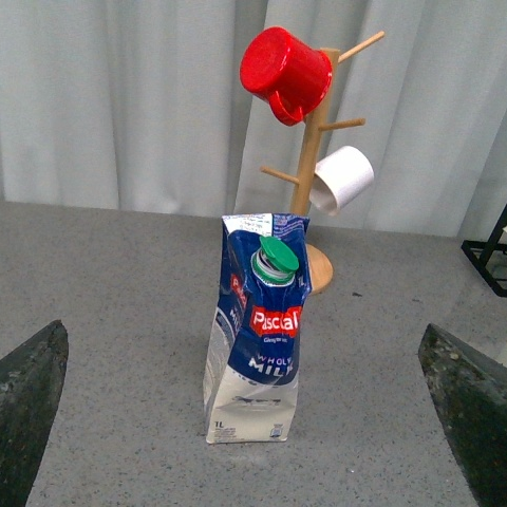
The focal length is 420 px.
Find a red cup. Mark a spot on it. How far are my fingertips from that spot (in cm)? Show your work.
Where the fingertips would meet: at (244, 337), depth: about 10.2 cm
Red cup: at (289, 74), depth: about 40.6 cm
Ahead = object depth - fingertip depth = 40.6 - 10.2 = 30.4 cm
Right of the fingertips: about 7.6 cm
Down from the fingertips: about -19.8 cm
Straight-line distance = sqrt(ahead^2 + right^2 + down^2) = sqrt(30.4^2 + 7.6^2 + (-19.8)^2) = 37.1 cm
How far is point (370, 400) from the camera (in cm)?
42.8
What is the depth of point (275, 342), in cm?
28.4
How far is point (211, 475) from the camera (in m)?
0.354
